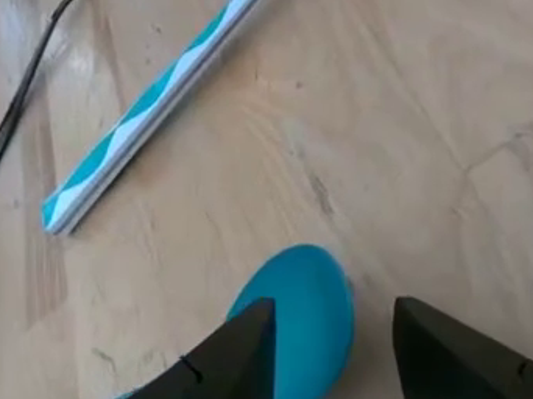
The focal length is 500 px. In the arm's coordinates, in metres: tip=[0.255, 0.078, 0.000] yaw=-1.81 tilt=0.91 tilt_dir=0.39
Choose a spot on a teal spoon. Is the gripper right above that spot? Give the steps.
Teal spoon: at (295, 334)
Spot straight below the gripper: (333, 314)
Error right in the image ≈ -0.009 m
Error up in the image ≈ -0.003 m
Image right, in the arm's axes = (cos(yaw), sin(yaw)) = (cos(-1.81), sin(-1.81)) = (-0.237, -0.972)
Image up, in the arm's axes = (-sin(yaw), cos(yaw)) = (0.972, -0.237)
Move = error right × image right + error up × image up = -0.009 × (-0.237, -0.972) + (-0.003) × (0.972, -0.237) = (-0.001, 0.009) m
Target = tip + move = (0.255, 0.078) + (-0.001, 0.009) = (0.254, 0.087) m
Length of the move = √((-0.001)² + 0.009²) = 0.009 m
Lined up (within 0.02 m)? 0.009 < 0.02, so yes
